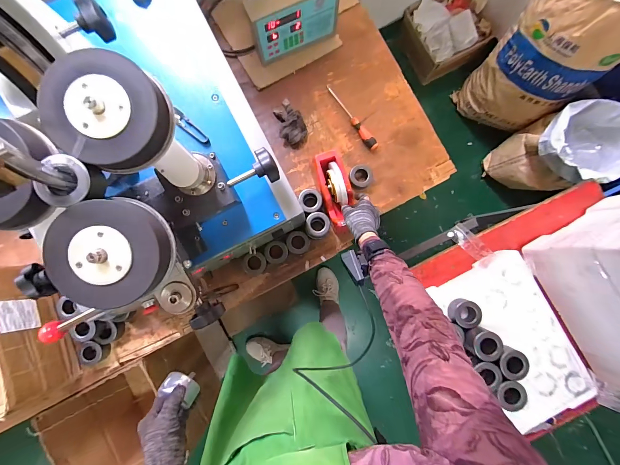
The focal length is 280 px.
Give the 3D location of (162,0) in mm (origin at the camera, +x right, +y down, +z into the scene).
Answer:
(-286, -450, 536)

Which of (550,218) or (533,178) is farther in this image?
(533,178)

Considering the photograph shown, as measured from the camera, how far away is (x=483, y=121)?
4.336 feet

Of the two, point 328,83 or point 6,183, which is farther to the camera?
point 328,83

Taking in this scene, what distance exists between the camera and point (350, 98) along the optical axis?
787 millimetres

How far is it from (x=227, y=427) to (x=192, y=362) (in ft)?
1.32

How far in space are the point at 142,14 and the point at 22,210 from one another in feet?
1.44

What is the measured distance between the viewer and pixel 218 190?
0.49 m

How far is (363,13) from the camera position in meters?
0.78

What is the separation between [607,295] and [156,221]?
2.708 feet

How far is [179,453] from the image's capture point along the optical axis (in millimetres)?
429

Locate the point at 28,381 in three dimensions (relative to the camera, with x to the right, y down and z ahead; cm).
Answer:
(-59.6, 31.7, 58.6)

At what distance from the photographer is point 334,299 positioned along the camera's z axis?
4.119 ft

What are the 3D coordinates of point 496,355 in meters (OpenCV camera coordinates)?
(0.390, 0.257, 0.579)

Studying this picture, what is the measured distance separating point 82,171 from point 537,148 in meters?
1.46

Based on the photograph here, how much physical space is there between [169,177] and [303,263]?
1.359 ft

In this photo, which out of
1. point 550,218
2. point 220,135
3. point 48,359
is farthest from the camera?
point 550,218

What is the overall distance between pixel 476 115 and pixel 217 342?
1622 mm

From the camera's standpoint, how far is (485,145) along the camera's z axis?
4.475 feet

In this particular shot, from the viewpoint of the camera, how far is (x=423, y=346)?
1.159 ft

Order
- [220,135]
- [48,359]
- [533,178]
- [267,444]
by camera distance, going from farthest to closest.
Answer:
[533,178], [48,359], [220,135], [267,444]

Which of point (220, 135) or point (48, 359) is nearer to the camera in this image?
point (220, 135)

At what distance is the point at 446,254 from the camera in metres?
0.72
